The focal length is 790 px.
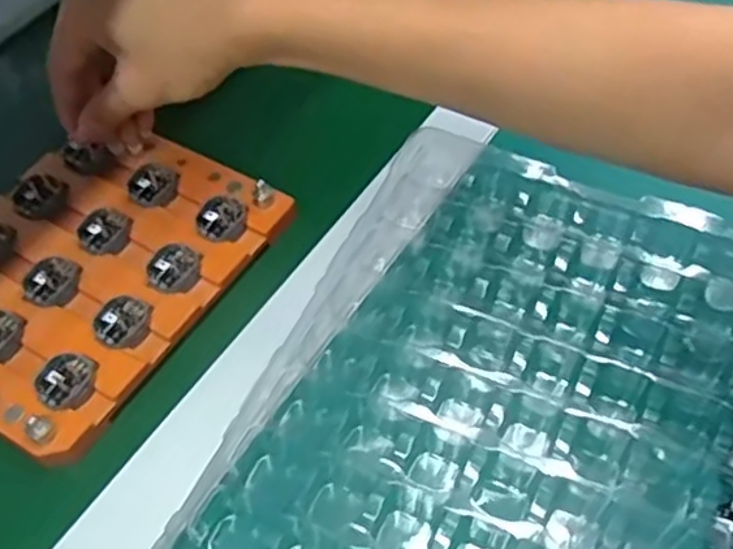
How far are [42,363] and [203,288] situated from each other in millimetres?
87

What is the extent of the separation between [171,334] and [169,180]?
104mm

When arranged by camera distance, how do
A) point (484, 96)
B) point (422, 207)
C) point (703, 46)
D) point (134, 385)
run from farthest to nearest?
point (422, 207), point (134, 385), point (484, 96), point (703, 46)

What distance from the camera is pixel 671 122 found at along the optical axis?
0.311 meters

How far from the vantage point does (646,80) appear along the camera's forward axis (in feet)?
1.009

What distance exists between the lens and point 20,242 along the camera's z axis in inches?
17.30

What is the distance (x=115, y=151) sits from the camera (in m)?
0.464

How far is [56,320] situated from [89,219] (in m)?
0.064

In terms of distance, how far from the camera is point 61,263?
1.369 feet

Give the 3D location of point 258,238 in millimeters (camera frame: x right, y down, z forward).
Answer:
(-59, -19, 437)

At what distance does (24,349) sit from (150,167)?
0.128m

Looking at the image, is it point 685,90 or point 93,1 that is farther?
point 93,1

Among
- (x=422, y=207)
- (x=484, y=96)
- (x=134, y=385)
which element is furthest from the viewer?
(x=422, y=207)

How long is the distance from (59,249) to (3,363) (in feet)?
0.242

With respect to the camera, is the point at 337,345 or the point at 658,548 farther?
the point at 337,345

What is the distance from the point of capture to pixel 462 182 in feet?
1.387

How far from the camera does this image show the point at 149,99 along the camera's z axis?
1.318 feet

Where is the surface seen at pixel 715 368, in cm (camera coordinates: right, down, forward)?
(16.7, 4.5, 37.2)

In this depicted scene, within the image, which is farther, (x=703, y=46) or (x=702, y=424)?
(x=702, y=424)

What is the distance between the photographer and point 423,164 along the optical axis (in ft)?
1.467

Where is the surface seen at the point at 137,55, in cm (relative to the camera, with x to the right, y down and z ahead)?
(-10.9, -10.4, 38.7)

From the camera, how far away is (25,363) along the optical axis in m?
0.390

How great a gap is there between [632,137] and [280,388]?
0.614 feet
